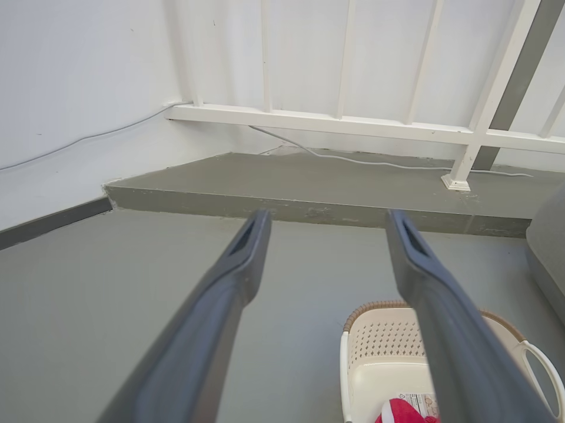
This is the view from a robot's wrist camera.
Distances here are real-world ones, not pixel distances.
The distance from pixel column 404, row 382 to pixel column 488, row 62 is 38 inches.
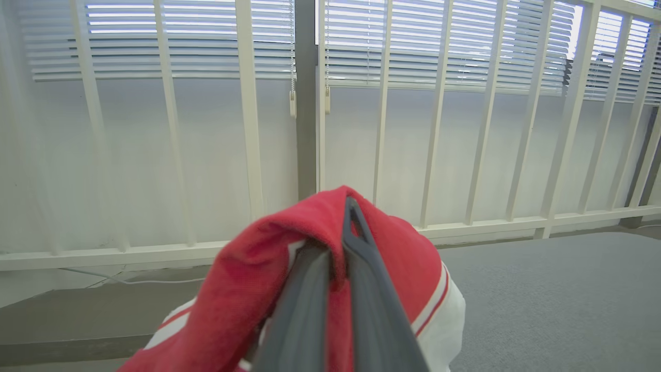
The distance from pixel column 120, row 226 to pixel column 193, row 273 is 11 inches.
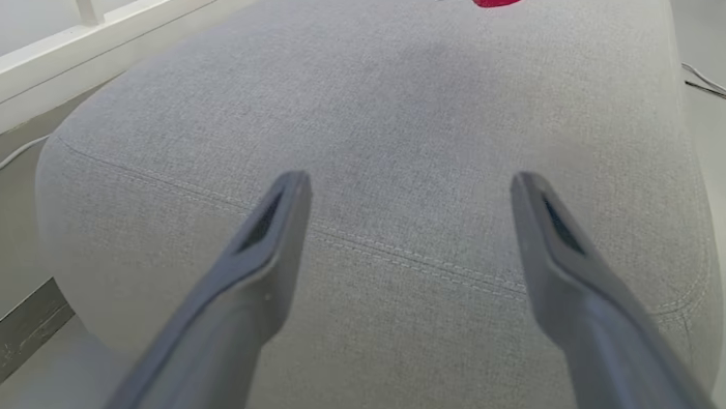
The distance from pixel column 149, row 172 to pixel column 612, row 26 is 18 inches.
